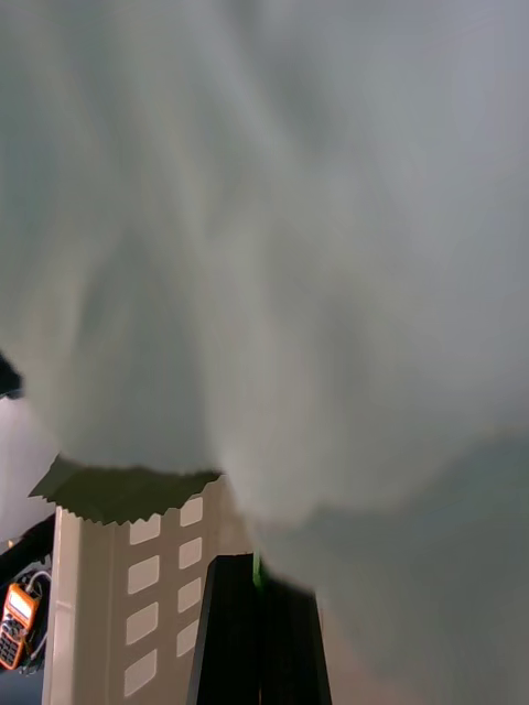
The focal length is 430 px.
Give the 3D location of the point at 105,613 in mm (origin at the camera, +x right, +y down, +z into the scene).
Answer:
(-78, 129, 211)

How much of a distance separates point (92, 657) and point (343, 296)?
20.5 centimetres

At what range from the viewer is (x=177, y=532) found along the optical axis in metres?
0.26

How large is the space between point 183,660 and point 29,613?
1268 mm

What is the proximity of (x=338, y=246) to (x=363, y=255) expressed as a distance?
0.01 meters

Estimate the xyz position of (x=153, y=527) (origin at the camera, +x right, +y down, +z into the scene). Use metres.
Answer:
(-0.061, 0.098, 0.243)

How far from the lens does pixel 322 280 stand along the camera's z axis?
0.559 feet

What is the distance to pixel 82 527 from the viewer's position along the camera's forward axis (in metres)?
0.20

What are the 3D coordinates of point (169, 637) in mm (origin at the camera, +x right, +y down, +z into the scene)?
(-54, 165, 248)

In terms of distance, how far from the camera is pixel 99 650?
0.21m

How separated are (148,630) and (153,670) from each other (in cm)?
2.4

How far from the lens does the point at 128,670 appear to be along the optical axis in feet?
0.72

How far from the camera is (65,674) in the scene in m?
0.20

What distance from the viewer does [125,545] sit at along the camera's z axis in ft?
0.73

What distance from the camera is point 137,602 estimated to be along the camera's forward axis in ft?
0.75

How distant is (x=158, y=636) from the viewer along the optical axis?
24.0 cm
